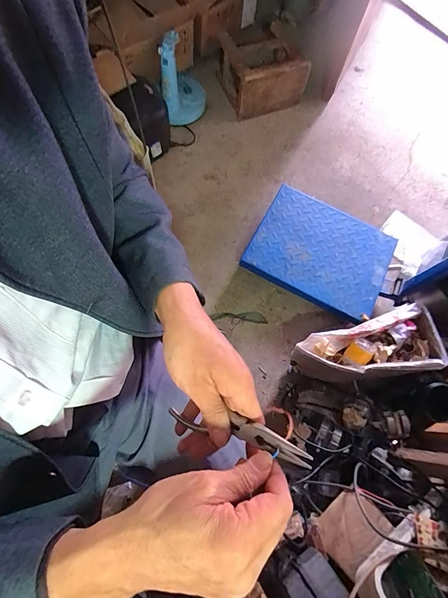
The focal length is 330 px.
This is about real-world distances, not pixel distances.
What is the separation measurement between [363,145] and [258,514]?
1.50 metres

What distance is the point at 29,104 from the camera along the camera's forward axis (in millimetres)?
203

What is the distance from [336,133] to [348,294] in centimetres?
75.9

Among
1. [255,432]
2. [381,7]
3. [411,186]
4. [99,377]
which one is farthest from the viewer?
[381,7]

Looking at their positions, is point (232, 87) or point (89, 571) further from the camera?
point (232, 87)

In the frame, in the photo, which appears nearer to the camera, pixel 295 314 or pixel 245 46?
pixel 295 314

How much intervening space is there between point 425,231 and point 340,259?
1.391ft

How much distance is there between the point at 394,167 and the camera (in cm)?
137.1

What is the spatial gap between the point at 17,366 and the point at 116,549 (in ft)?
0.50

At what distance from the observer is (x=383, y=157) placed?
1.40 meters

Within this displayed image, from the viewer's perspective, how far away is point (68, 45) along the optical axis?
214mm

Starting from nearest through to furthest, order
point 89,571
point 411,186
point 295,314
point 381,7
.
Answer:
1. point 89,571
2. point 295,314
3. point 411,186
4. point 381,7

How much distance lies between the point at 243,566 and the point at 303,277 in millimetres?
921

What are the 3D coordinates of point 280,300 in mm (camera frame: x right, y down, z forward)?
(192, 6, 1126)

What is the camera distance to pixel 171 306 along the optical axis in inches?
11.96

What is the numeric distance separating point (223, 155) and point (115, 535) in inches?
50.05

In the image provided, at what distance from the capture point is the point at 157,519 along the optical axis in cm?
22.4

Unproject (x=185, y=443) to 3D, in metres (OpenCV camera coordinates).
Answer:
(-0.037, 0.141, 0.323)

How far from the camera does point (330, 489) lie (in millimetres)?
929

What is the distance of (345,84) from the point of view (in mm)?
1457

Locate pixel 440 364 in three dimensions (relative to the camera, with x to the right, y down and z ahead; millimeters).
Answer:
(589, 179, 900)

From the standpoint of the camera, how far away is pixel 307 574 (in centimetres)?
64.3

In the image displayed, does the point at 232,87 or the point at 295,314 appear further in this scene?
the point at 232,87
